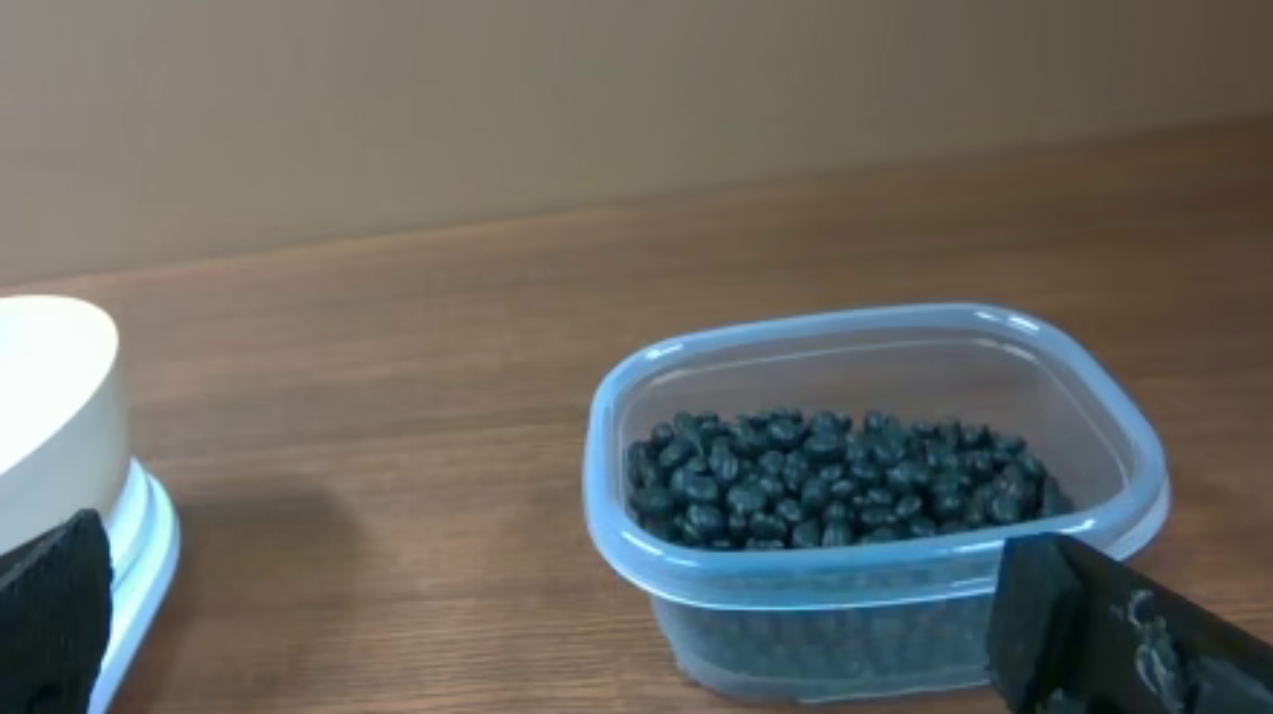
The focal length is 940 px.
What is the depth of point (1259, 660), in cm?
6.7
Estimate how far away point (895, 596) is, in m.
0.230
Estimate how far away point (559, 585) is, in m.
0.337
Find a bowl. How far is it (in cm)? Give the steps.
Position in the image: (849, 622)
Endpoints: (590, 533), (1163, 472)
Size in the image = √((1163 - 590)² + (533 - 472)²) = 576 px
True size ≈ 15.1 cm
Depth = focal length · true size / size in the image = 940 · 15.1 / 576 = 24.6 cm
